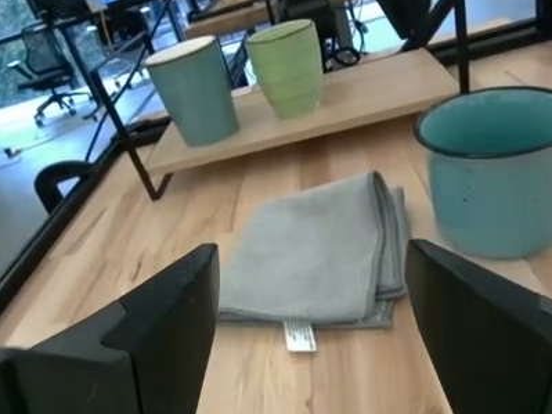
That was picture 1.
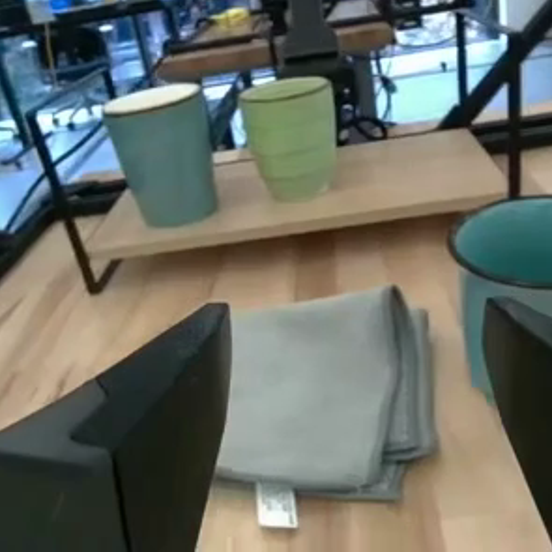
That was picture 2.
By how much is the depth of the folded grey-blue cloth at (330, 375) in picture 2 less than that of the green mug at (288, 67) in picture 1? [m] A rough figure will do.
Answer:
0.15 m
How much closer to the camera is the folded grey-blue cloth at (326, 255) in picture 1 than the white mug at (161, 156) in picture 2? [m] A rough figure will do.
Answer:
0.18 m
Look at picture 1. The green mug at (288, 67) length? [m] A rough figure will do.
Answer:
0.12 m
